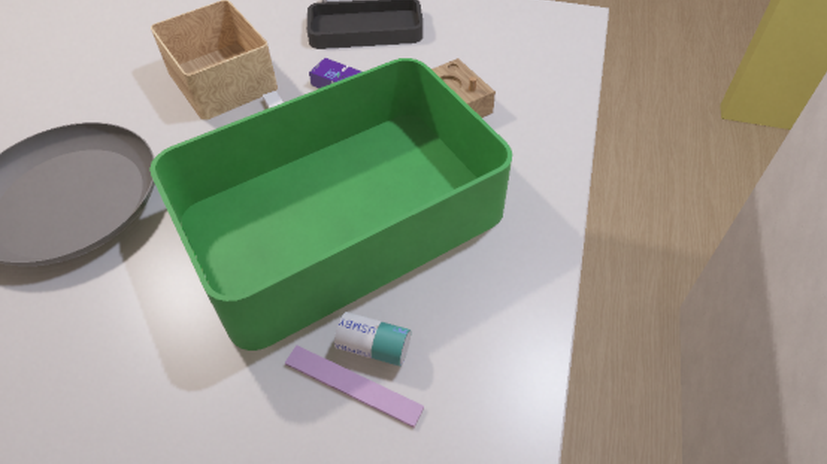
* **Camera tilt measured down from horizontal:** 53°
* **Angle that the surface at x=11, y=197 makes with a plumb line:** 89°
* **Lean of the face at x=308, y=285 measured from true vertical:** 0°
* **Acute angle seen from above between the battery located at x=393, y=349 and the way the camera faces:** 72°
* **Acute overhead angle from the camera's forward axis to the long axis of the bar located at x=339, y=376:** 63°
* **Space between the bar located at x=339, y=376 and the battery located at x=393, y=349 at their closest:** 1.2 centimeters
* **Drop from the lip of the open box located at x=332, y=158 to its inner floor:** 8.3 centimeters
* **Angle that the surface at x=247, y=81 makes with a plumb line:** 0°
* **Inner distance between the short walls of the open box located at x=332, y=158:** 30.1 centimeters
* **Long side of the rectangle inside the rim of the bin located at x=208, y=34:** 12.2 centimeters
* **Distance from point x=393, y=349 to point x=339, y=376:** 5.5 centimeters
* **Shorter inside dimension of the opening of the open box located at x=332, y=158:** 19.3 centimeters
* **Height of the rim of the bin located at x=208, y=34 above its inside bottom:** 6.8 centimeters
